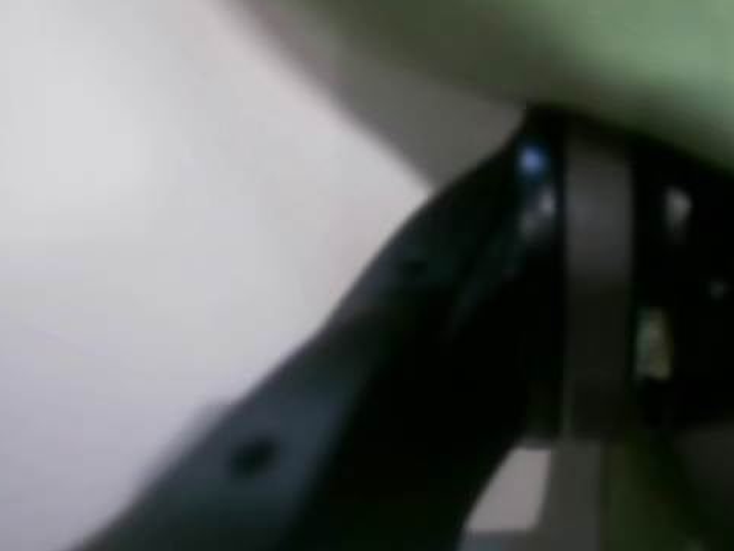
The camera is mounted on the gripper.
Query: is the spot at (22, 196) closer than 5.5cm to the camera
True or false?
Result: False.
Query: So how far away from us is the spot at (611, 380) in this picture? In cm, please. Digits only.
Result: 9.5
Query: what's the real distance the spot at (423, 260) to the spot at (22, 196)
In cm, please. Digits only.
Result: 5.8
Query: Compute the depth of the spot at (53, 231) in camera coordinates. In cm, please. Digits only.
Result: 12.0
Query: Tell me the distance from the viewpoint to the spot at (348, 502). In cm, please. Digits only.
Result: 7.0
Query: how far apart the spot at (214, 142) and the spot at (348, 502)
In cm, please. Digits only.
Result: 6.1
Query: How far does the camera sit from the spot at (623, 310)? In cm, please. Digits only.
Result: 9.2
